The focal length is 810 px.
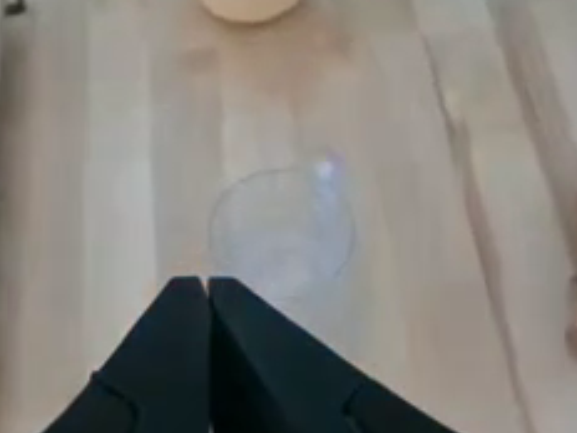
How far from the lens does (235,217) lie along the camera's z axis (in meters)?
0.504

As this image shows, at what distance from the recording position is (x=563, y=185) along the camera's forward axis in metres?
0.508

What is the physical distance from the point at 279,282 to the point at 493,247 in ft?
0.402

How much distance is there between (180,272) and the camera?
49.0 centimetres

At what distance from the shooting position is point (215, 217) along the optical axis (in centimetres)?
50.3

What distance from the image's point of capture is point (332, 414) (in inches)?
2.78

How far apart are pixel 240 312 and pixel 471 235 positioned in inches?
16.29

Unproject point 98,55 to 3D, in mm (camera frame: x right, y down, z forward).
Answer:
(-139, -117, 571)

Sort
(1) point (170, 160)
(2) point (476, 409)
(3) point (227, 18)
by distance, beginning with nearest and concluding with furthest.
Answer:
(2) point (476, 409)
(1) point (170, 160)
(3) point (227, 18)

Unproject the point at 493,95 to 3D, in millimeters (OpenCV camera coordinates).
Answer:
(126, -77, 539)

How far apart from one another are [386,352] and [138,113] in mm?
228

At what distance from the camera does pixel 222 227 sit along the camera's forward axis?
501 mm

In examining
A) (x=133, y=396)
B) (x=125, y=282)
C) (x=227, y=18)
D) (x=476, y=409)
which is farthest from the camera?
(x=227, y=18)

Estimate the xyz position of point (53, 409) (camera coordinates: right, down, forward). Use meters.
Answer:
(-0.135, 0.111, 0.452)

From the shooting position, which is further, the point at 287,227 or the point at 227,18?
the point at 227,18

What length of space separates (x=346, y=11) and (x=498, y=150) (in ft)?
0.479

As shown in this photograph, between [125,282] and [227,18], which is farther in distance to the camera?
[227,18]

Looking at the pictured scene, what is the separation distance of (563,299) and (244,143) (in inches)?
8.11

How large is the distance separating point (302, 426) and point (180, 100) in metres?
0.496

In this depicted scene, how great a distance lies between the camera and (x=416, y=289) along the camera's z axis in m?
0.480

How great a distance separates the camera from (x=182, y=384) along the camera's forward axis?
0.244 ft

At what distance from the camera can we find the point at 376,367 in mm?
460

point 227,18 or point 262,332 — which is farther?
point 227,18
